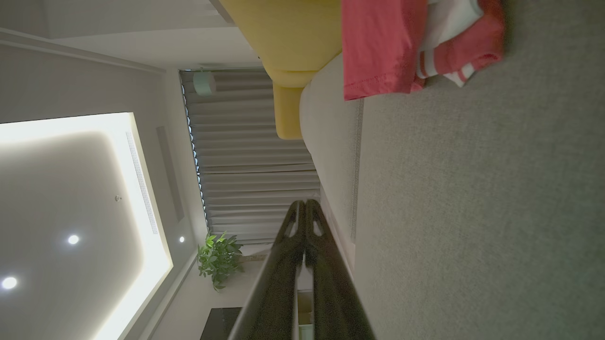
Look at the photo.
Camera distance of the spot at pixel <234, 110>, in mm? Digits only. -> 3498
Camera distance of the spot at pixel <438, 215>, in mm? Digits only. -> 172
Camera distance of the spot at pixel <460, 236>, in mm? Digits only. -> 152
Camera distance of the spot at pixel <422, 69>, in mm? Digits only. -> 155
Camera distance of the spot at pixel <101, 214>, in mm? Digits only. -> 2246
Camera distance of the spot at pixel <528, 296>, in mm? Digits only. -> 110
